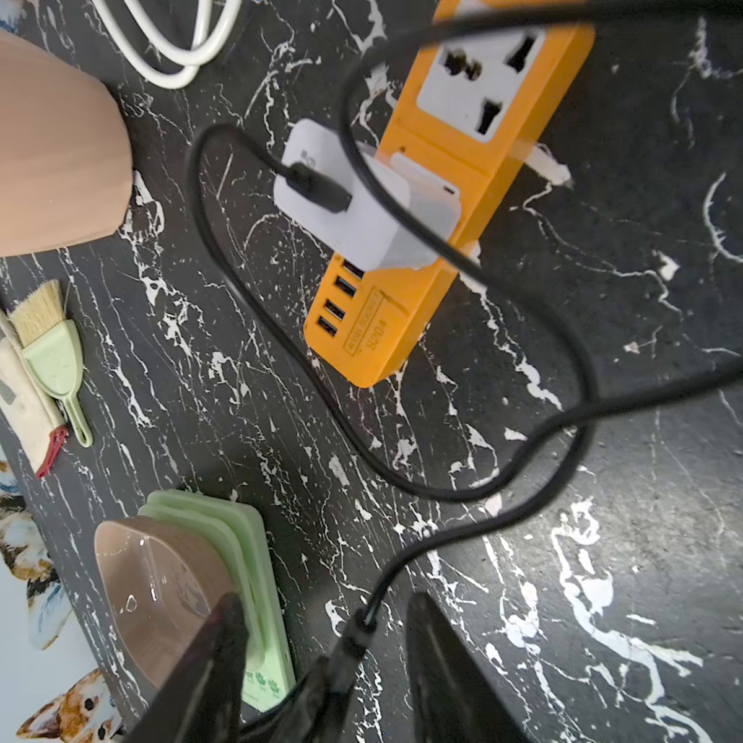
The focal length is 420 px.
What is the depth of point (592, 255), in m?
0.169
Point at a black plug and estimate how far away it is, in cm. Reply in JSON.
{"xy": [310, 184], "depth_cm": 12.9}
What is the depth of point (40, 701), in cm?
63.7
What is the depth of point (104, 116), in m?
0.279
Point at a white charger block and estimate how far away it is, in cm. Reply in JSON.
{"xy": [364, 233], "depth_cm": 13.3}
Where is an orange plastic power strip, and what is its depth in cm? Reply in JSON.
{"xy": [372, 311], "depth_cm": 19.7}
